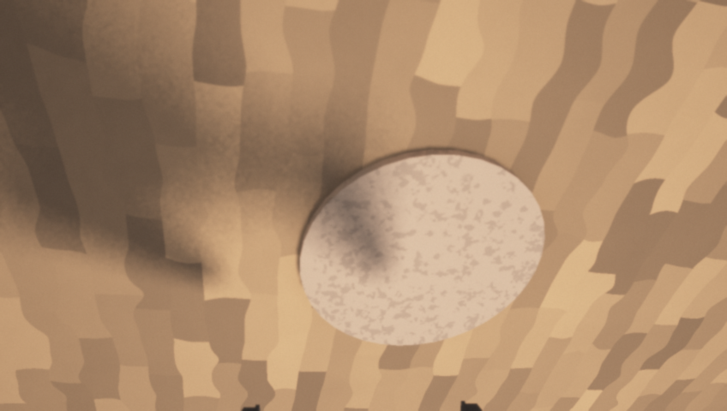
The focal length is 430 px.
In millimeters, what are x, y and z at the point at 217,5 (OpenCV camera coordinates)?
(-40, -55, 120)

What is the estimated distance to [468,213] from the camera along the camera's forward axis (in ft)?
0.54

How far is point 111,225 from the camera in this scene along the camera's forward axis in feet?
0.51

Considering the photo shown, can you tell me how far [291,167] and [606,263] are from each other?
14.6cm

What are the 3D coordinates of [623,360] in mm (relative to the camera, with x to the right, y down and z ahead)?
(144, 85, 239)

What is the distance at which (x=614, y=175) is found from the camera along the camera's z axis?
168 mm

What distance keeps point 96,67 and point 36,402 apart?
0.568 feet

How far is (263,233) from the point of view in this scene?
0.16m

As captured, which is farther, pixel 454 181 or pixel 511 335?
pixel 511 335

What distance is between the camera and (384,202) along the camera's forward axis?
0.518ft

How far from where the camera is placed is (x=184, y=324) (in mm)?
187

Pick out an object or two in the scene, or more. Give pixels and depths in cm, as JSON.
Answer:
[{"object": "coaster", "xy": [421, 247], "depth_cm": 17.2}]

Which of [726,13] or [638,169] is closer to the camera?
[726,13]

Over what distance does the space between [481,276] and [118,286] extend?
14.8cm

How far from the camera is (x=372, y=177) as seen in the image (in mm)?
151

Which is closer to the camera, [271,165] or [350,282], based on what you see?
[271,165]

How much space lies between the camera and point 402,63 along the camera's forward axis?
0.14 meters

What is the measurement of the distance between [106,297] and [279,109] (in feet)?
0.35
